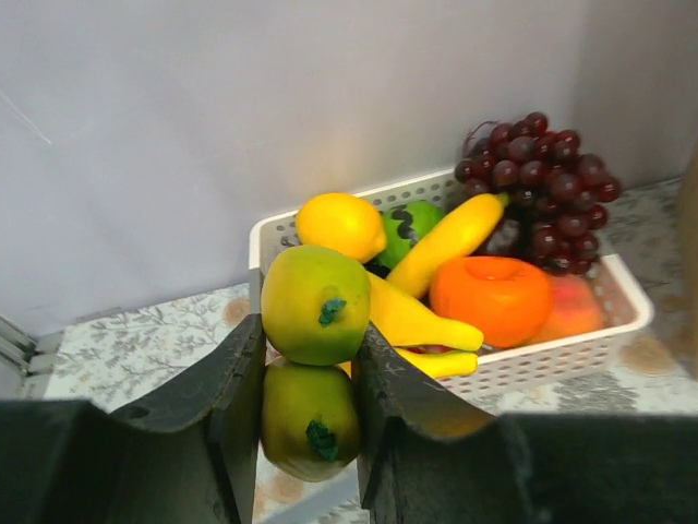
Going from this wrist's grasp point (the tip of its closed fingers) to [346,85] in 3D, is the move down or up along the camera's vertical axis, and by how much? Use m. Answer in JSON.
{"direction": "up", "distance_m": 0.166}

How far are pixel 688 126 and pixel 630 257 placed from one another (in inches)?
5.47

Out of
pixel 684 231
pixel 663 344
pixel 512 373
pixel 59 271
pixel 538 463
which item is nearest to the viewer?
pixel 538 463

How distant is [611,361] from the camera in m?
0.385

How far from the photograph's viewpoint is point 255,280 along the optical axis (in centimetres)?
43.4

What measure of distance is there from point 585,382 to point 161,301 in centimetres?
45.8

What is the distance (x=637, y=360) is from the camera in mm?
400

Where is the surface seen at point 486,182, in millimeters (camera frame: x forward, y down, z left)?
(407, -67, -116)

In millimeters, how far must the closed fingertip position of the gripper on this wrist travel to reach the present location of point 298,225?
299

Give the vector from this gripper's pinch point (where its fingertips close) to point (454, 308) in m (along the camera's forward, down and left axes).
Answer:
(0.194, 0.013, -0.088)

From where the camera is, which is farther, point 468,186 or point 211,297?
point 211,297

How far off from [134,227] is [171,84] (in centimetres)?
17.0

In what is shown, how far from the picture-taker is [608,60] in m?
0.409

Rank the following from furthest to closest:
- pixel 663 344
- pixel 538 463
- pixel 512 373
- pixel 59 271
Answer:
pixel 59 271 > pixel 663 344 > pixel 512 373 > pixel 538 463

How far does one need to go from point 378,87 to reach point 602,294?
24.1cm

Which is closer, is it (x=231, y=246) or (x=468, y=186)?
(x=468, y=186)

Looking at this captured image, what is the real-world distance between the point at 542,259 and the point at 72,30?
393 mm

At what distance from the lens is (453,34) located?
14.64 inches

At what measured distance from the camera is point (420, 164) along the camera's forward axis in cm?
46.3

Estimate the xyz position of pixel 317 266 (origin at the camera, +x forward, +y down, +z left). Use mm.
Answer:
(116, 1, 8)

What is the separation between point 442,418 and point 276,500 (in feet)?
1.201

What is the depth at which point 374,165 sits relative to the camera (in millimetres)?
456

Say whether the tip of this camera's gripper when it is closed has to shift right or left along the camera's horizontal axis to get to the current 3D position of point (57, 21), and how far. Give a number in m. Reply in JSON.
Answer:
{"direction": "left", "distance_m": 0.194}

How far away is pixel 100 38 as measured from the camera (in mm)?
331

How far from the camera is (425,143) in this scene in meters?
0.446

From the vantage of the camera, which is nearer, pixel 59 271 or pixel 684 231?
pixel 684 231

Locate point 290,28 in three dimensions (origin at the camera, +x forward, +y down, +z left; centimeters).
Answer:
(34.9, -17.4, 4.4)
